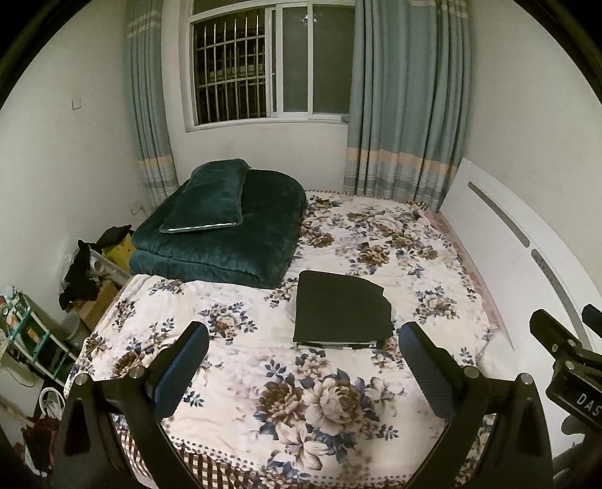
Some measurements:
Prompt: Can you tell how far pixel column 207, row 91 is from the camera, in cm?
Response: Around 160.5 cm.

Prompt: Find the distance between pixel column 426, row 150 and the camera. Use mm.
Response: Around 1422 mm.

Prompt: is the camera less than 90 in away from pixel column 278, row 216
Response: Yes.

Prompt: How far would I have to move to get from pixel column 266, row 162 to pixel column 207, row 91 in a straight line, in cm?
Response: Around 98.3 cm.

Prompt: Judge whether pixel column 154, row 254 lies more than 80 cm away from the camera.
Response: Yes.

